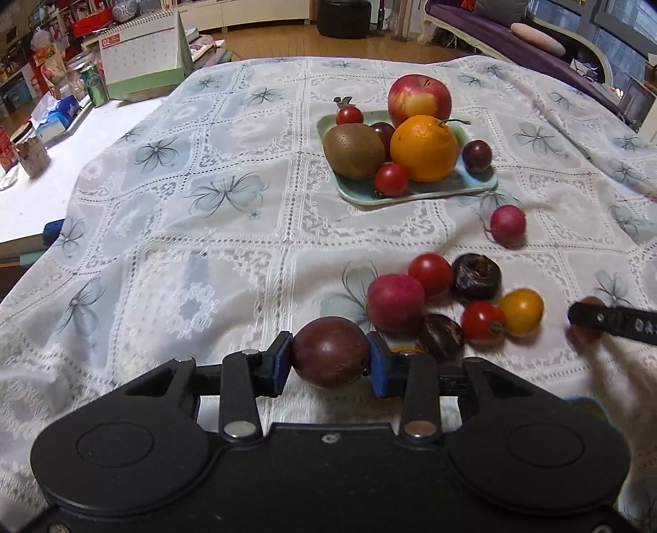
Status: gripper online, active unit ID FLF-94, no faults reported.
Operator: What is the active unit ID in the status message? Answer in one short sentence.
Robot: The active unit ID is FLF-94.
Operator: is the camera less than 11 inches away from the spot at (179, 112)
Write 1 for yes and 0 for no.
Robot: 0
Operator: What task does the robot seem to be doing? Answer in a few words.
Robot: Picking up fruit and vegetables
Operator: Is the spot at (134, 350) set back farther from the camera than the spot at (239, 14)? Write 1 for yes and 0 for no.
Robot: 0
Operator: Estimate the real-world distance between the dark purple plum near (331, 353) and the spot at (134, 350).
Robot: ~6.3 inches
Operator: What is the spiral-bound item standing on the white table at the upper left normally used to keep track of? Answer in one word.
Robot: Dates
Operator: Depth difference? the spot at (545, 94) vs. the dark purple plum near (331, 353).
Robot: ~12.8 inches
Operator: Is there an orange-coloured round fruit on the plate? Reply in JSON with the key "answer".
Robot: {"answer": "yes"}
